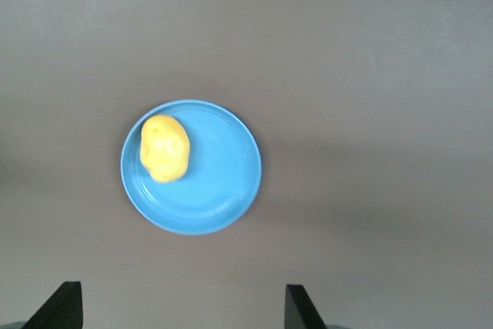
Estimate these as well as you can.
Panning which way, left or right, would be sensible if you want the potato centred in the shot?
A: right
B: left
B
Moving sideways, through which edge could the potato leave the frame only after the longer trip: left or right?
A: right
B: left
A
